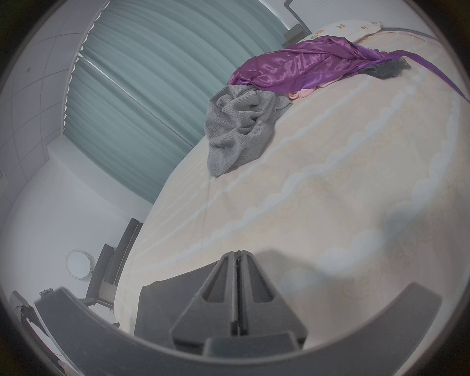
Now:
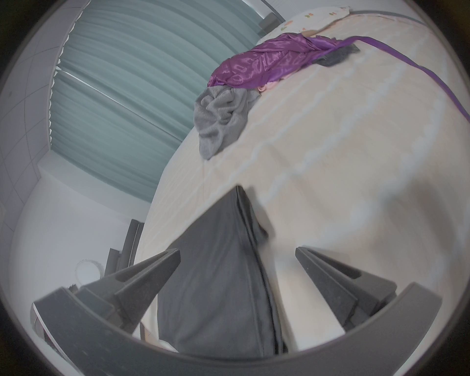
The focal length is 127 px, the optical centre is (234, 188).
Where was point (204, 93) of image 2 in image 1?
[222, 91]
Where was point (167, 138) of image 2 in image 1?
[179, 141]
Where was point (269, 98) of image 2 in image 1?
[305, 107]
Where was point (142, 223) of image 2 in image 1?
[141, 224]
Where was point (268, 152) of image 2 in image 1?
[316, 189]
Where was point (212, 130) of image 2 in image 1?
[226, 139]
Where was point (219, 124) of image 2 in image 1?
[237, 133]
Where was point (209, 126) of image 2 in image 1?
[223, 134]
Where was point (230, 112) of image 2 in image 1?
[254, 119]
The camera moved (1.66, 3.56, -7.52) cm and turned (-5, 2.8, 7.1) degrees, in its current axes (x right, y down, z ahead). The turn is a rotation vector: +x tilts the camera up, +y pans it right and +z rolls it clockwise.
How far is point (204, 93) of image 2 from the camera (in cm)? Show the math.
Same point in image 1: (222, 91)
Lens distortion: too large to triangulate
Depth ≈ 27.3 cm
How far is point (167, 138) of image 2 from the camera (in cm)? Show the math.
Same point in image 1: (179, 141)
Lens distortion: too large to triangulate
Depth ≈ 146.7 cm
